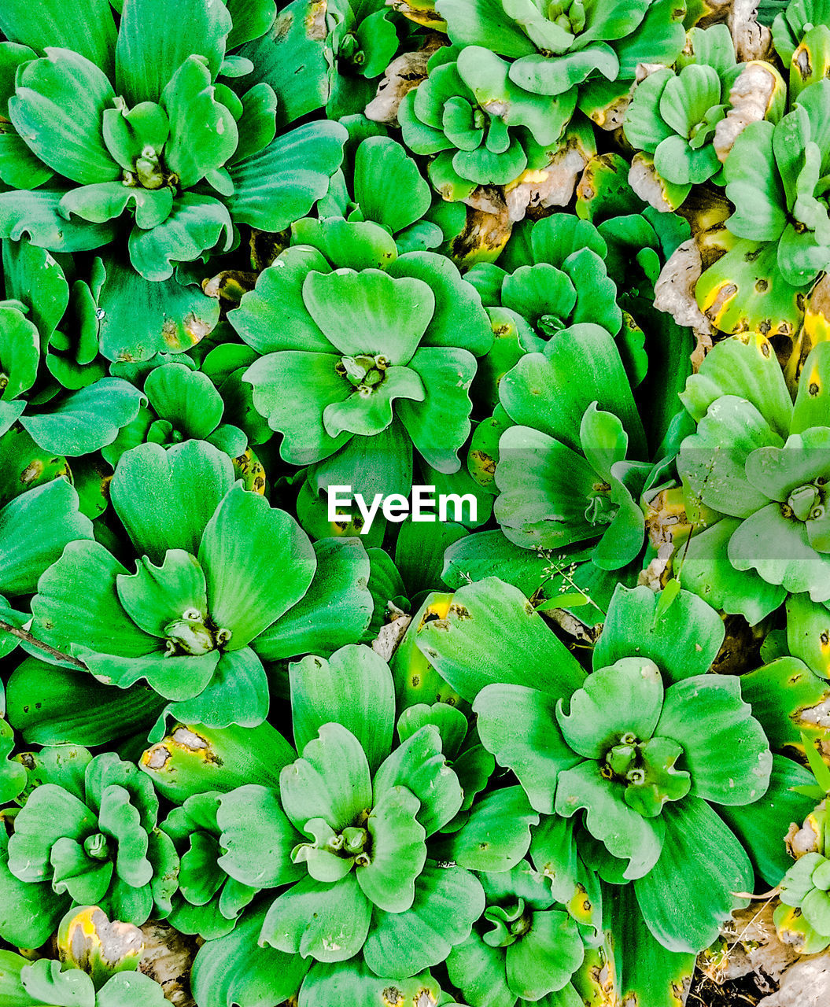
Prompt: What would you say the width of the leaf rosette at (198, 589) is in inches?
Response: Roughly 5.2 inches.

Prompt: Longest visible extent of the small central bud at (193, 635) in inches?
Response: It's about 1.0 inches long.

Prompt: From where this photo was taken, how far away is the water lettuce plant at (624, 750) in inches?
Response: About 16.6 inches.

